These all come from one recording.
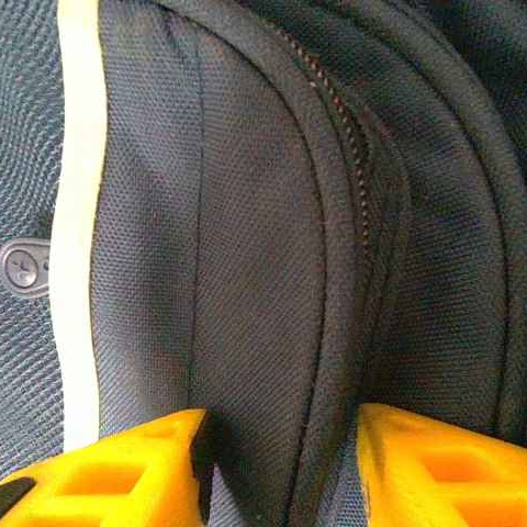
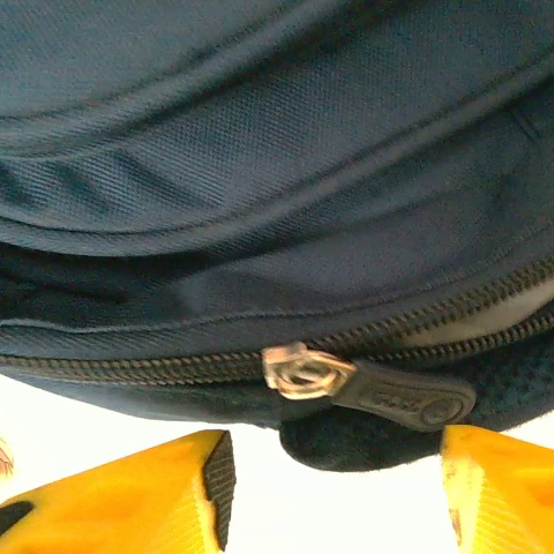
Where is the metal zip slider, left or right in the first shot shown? Left.
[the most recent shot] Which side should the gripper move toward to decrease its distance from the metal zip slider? Right.
